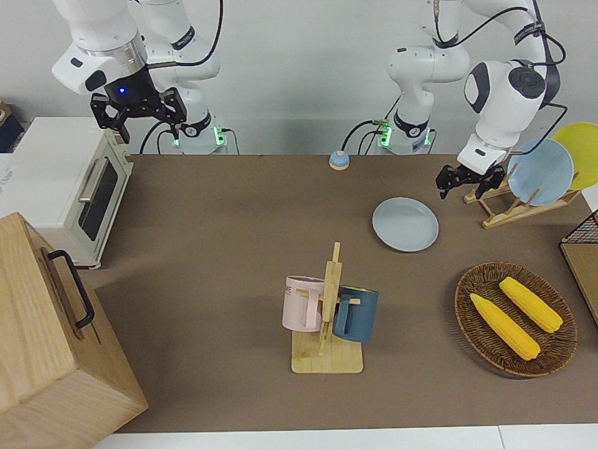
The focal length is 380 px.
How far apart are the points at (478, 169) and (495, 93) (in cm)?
14.7
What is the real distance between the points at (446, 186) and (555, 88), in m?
0.29
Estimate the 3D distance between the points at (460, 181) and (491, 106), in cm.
21.1
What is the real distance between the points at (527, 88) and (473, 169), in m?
0.17
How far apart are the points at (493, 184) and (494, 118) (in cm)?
23.9
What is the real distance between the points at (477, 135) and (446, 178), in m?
0.13
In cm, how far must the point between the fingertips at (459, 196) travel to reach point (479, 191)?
4.8
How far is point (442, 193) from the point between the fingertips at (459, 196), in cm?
5.6
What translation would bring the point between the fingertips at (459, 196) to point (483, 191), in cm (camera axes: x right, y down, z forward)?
4.9, -1.0, -2.9
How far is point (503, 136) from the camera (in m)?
0.75
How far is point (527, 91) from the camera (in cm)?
67.9
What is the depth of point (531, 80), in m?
0.69
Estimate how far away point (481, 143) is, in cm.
78.7
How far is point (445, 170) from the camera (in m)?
0.90
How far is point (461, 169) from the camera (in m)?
0.88
